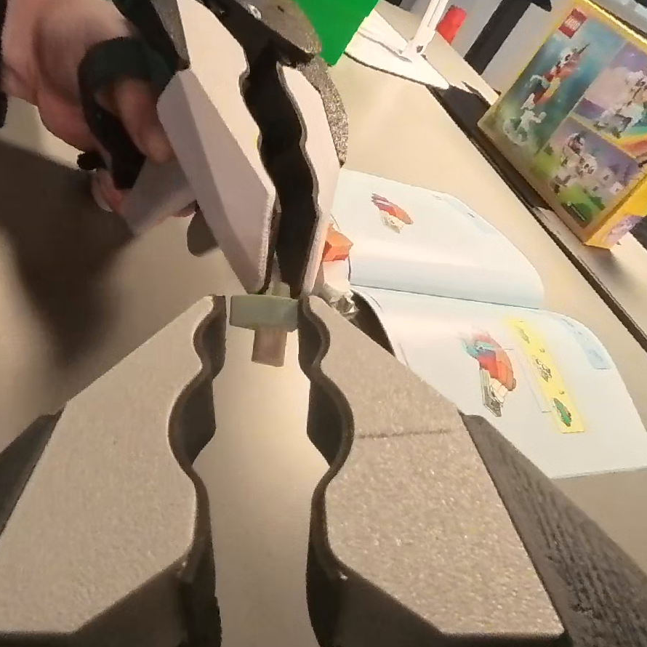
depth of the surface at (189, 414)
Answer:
0.098 m
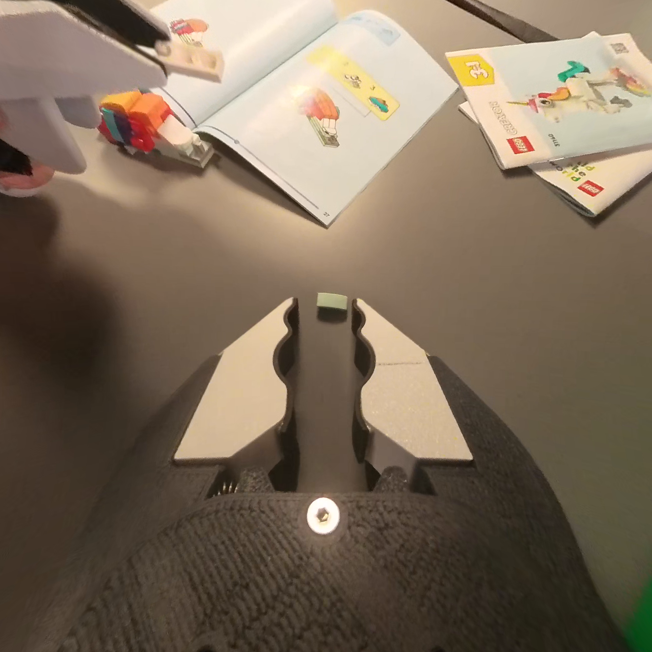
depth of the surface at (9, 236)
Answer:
0.163 m
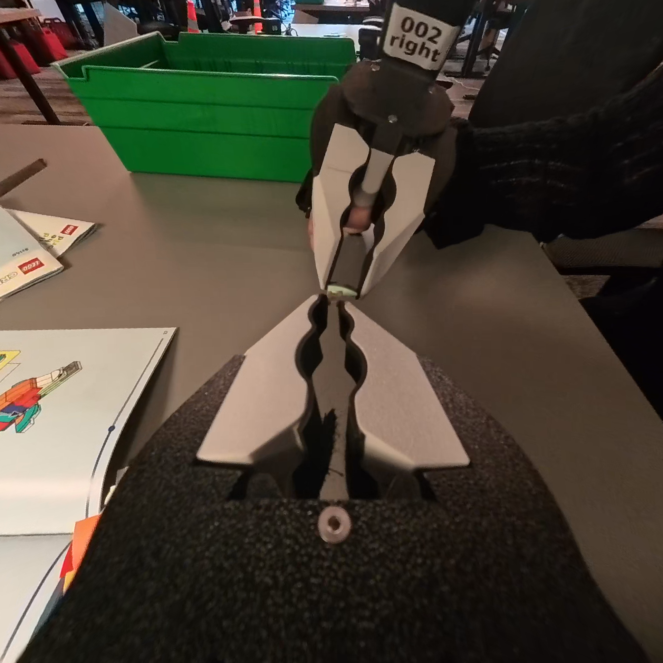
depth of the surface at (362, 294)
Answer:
0.154 m
